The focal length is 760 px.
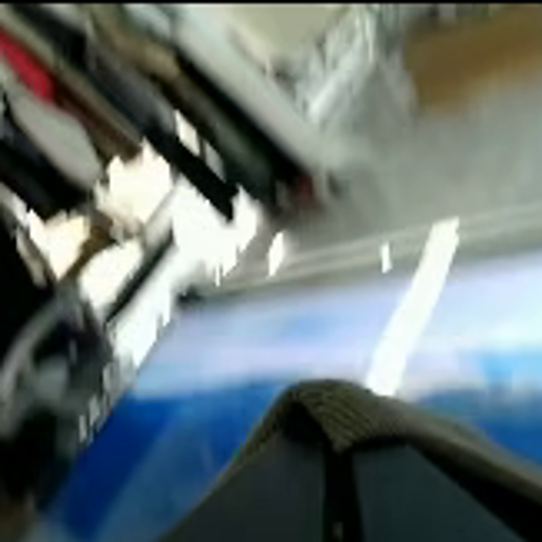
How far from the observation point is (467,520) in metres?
0.107

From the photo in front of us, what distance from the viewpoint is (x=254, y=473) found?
123 millimetres

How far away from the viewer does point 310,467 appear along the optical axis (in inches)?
4.98

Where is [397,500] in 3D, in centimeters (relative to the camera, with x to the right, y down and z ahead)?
(1.9, 3.5, 11.4)

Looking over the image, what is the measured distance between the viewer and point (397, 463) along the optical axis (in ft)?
0.416

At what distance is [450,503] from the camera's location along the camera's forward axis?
112mm

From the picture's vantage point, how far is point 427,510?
0.362 feet

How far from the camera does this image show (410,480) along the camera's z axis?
121mm

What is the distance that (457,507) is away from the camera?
0.111 m

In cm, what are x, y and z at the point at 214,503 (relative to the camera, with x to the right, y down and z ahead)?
(-0.8, 3.5, 11.1)

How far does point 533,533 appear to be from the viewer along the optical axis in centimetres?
13.6
